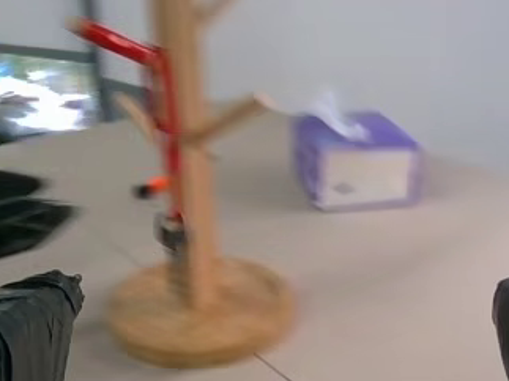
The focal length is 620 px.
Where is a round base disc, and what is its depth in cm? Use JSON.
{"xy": [156, 329], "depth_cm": 40.3}
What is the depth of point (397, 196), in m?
0.583
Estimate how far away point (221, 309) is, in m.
0.423
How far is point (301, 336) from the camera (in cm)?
40.9
